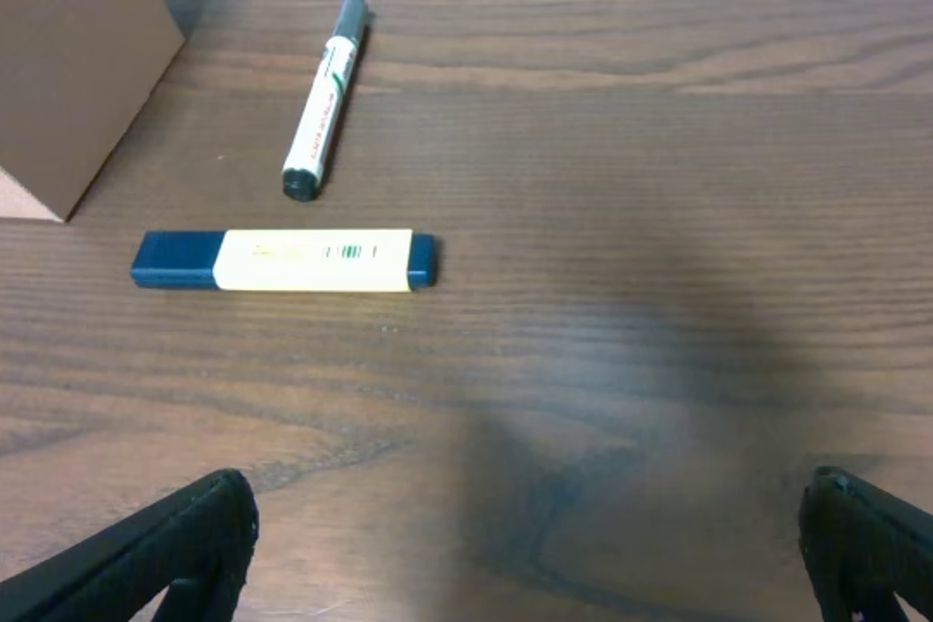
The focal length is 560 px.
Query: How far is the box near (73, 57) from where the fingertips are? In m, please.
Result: About 0.290 metres
